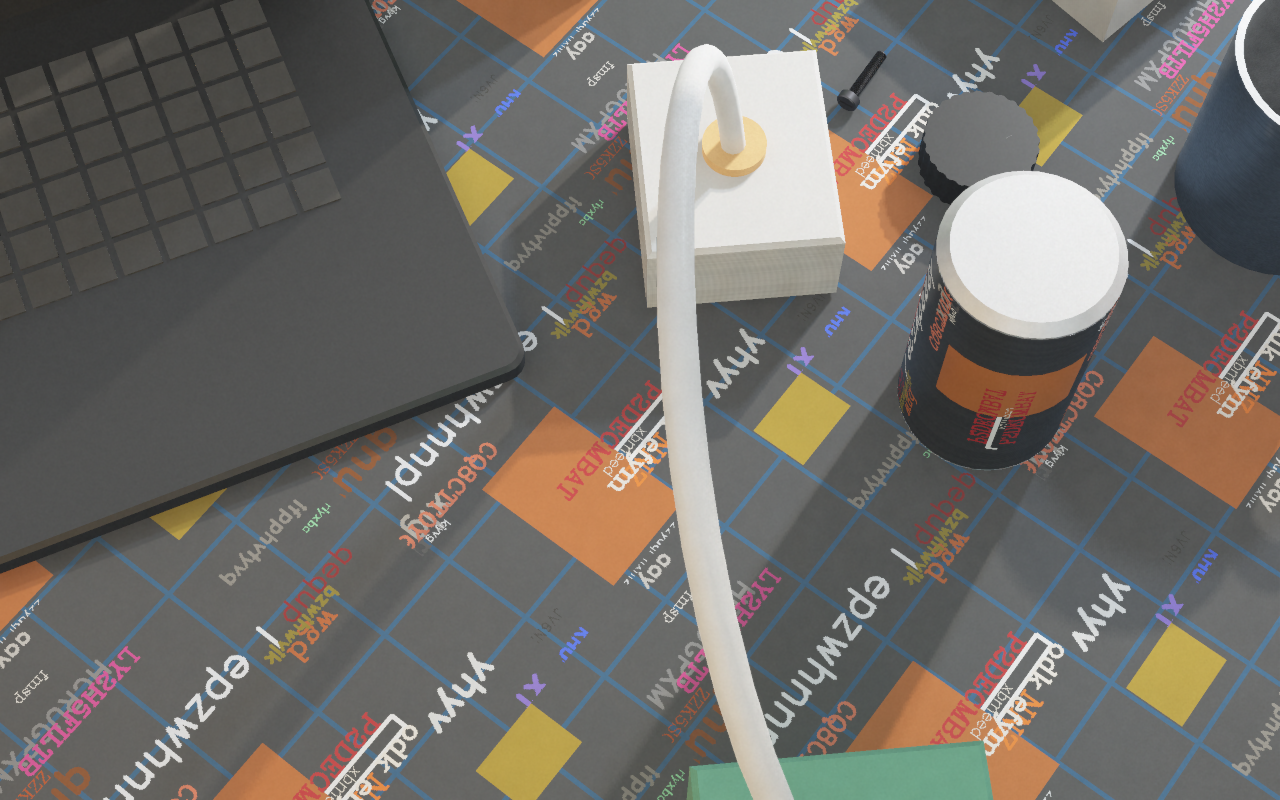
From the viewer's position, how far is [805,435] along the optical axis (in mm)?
790

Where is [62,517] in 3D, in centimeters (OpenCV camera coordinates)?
(-22.0, 4.5, 76.2)

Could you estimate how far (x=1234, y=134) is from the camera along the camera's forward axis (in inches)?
30.21

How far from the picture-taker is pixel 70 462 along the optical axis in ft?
2.532

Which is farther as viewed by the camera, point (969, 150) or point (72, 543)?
point (969, 150)

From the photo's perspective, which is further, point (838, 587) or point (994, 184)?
point (838, 587)

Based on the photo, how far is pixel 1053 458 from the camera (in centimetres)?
78.6

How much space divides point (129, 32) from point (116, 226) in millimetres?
96

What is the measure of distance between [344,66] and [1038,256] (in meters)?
0.322

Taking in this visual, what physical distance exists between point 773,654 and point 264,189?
0.283m

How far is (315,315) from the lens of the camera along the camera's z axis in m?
0.799

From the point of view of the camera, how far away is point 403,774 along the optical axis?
2.403 feet

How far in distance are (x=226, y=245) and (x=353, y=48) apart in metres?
0.106

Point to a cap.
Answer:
[975, 142]

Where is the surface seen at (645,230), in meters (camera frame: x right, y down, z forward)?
(0.002, -0.066, 0.780)

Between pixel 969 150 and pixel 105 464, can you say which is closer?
pixel 105 464

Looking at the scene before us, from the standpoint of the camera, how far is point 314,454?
2.572ft

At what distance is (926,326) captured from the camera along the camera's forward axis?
722 millimetres
